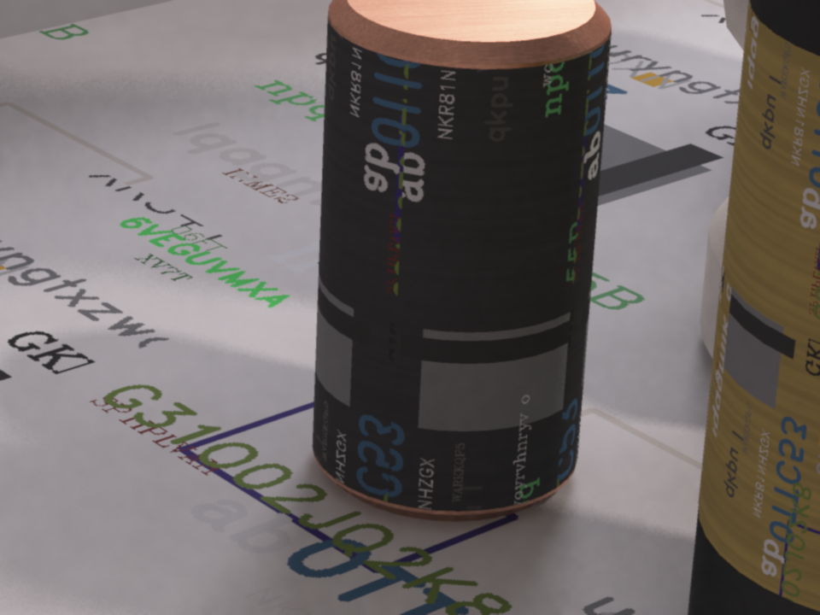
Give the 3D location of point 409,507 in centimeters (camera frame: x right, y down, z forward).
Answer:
(0.0, 4.8, 68.3)

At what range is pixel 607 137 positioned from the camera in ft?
3.035

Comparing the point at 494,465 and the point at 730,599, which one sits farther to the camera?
the point at 494,465

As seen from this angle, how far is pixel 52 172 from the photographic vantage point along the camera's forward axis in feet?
2.873

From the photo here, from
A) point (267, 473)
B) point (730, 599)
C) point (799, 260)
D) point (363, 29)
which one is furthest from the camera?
point (267, 473)

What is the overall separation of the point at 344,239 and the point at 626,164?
253 mm

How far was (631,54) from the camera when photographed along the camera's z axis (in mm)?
999

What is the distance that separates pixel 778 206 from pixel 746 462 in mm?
57

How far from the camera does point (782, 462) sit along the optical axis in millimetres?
573

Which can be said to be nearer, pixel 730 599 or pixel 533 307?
pixel 730 599

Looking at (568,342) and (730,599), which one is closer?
(730,599)

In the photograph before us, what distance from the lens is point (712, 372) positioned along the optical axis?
1.968 feet

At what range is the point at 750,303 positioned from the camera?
572mm

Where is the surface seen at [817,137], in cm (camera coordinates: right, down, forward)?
(7.8, -3.2, 54.4)

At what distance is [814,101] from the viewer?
542 mm

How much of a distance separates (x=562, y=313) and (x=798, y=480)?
0.115 m

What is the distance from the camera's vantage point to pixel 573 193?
0.660 meters

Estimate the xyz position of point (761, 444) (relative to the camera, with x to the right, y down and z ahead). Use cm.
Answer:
(7.1, 2.8, 57.7)

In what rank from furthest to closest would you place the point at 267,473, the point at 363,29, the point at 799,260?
the point at 267,473
the point at 363,29
the point at 799,260

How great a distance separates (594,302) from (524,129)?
0.170 m

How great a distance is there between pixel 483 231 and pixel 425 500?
7.1cm

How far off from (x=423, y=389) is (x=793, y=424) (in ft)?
0.410

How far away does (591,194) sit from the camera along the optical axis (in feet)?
2.196
